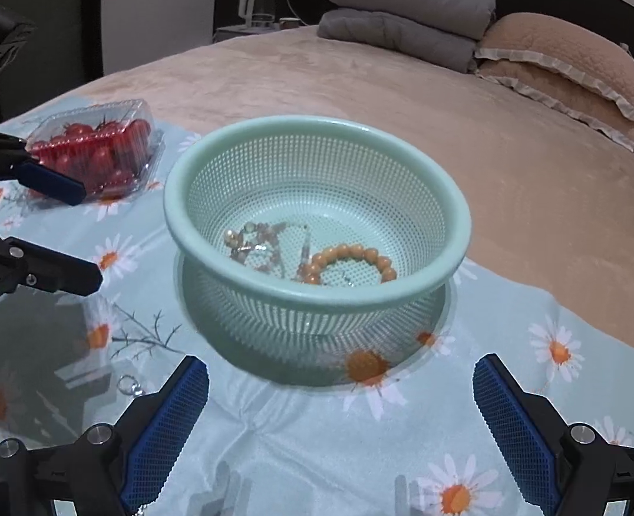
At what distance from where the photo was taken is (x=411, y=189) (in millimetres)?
296

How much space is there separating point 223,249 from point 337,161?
13.3 centimetres

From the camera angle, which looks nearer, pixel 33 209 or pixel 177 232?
pixel 177 232

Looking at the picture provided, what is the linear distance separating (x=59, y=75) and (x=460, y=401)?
198.8cm

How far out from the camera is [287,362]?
22.3 centimetres

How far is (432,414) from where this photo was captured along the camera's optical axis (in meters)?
0.20

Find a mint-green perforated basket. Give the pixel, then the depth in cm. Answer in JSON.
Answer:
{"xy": [446, 247], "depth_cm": 21.0}

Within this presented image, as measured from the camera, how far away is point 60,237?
0.923 ft

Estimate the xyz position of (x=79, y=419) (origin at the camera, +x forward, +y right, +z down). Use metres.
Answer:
(0.170, -0.146, 0.097)

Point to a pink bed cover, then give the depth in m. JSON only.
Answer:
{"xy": [544, 153], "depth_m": 0.571}

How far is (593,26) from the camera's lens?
955mm

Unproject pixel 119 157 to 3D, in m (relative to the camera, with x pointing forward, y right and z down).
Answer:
(0.319, -0.202, -0.101)

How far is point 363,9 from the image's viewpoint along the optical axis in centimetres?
112.2

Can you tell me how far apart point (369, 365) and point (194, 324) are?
0.12 meters

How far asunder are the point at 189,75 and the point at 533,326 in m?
0.76

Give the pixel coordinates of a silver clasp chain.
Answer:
(129, 387)

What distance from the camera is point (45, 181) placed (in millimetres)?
192

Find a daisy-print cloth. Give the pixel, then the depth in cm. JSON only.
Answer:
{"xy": [326, 447], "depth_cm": 18.5}

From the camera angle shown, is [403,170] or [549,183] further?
[549,183]

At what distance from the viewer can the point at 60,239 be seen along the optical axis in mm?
280

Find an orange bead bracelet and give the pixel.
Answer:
(355,256)
